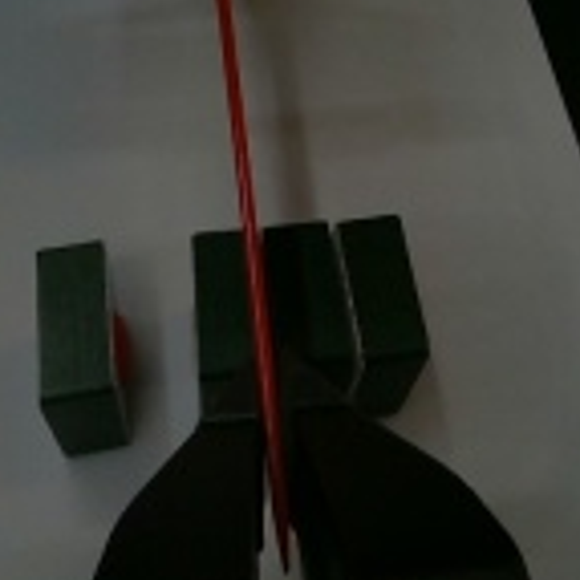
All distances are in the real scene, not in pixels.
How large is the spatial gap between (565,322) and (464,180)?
0.051 m

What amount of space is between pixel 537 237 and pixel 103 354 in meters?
0.155

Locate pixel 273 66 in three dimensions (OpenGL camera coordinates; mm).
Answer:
(-6, 64, -245)

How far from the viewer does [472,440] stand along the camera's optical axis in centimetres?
20.4

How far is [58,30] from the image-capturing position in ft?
0.790

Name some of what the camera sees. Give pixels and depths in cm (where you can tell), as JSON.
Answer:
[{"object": "blade", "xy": [237, 127]}, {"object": "white cutting board", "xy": [509, 164], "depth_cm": 24.1}, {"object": "sushi roll", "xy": [302, 318]}]

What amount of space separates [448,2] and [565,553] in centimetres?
16.4

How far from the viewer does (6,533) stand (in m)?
0.181

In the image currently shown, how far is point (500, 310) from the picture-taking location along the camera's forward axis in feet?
0.724

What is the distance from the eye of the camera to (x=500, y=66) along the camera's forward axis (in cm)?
25.5

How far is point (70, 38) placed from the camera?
0.789 ft

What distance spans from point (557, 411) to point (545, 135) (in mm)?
83

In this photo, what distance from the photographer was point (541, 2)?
270 millimetres

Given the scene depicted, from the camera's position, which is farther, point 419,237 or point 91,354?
point 419,237

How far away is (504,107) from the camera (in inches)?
9.80

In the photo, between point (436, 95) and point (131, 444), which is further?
point (436, 95)

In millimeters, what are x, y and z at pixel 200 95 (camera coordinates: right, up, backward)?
(-33, 54, -238)
